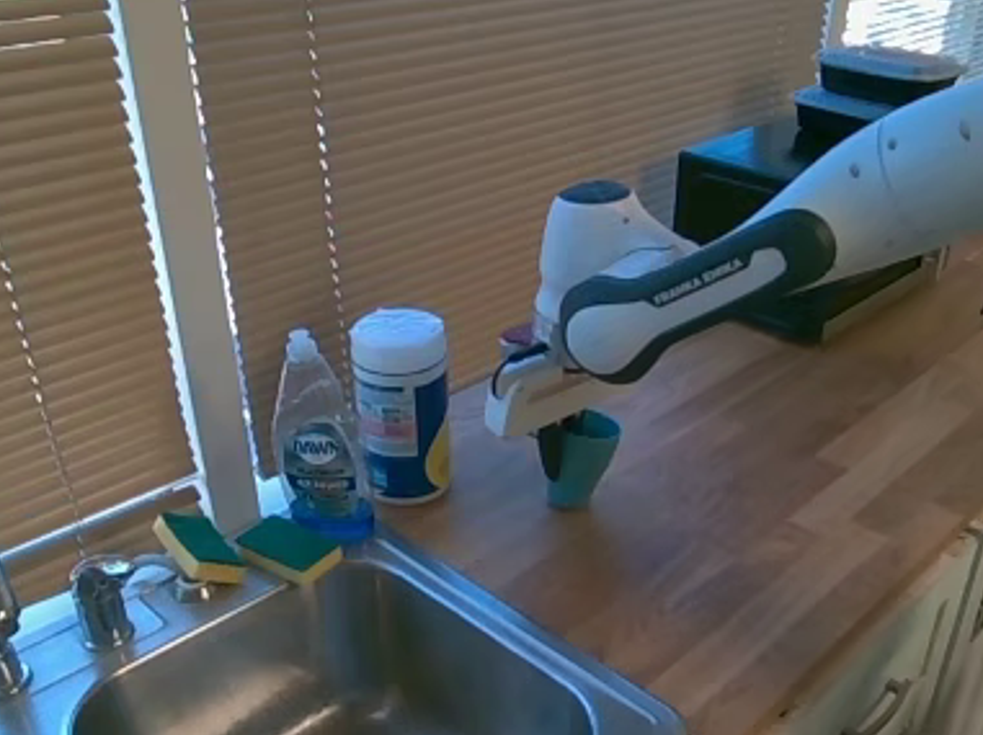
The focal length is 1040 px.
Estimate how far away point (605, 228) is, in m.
0.961
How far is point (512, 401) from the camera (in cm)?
104.3
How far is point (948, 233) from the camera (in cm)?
76.8
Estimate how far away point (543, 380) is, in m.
1.056
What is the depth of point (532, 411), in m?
1.072
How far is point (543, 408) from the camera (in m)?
1.081
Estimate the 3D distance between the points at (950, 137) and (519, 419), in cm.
48.4
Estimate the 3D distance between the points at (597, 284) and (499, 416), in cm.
21.2
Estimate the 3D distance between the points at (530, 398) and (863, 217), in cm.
39.0
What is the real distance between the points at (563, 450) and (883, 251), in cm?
45.1
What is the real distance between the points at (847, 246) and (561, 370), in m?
0.347
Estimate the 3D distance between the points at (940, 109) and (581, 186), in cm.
33.8
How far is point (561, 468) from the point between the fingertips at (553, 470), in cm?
1.4
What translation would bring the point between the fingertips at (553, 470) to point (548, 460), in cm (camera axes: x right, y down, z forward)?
-0.7, -1.2, -1.9
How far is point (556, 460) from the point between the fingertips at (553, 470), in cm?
3.2
